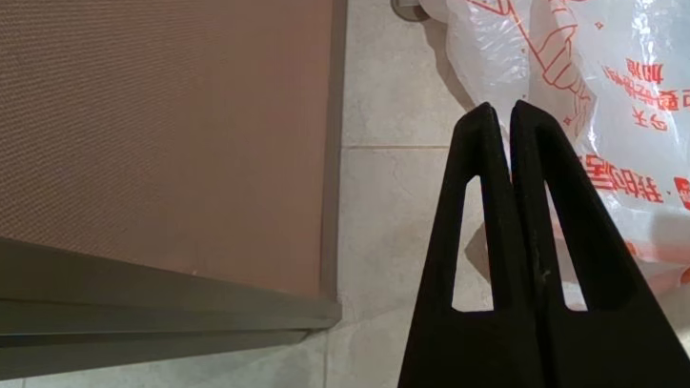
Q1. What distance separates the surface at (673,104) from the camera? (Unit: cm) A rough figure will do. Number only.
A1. 58

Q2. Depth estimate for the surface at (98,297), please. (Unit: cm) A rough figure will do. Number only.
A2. 24

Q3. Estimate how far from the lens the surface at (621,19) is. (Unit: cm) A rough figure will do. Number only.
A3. 58

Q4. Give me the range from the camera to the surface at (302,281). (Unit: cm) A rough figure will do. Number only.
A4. 55

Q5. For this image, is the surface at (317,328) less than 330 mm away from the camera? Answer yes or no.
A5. No

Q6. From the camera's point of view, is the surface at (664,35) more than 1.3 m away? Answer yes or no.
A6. No

